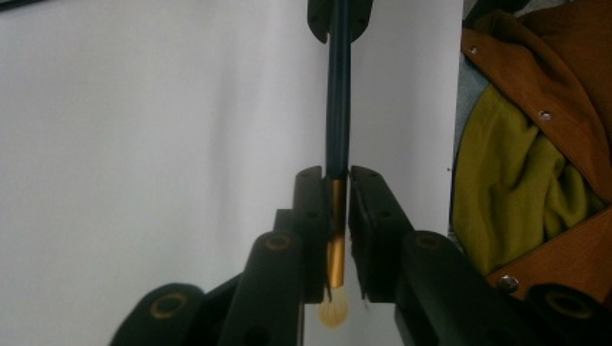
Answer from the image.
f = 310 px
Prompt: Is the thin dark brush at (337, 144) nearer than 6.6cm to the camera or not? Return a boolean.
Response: false

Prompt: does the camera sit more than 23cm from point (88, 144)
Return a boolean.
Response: false

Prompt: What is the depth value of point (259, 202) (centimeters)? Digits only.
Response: 17.1

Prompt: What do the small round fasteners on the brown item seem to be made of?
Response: They look like shiny, silvery metal.

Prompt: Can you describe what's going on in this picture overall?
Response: A dark gripper is holding a paintbrush with a dark handle, a gold-coloured collar and pale bristles over a plain white surface. Along the right side there is a brown garment-like item with metal snaps and an olive-green cloth lying on a grey surface. Another dark piece, perhaps part of a second gripper, meets the far end of the handle at the top.

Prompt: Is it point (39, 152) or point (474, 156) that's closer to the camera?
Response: point (39, 152)

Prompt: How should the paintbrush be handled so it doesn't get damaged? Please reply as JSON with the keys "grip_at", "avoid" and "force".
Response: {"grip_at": "the handle or the firm collar", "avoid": "squeezing or bending the bristles", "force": "gentle but steady"}

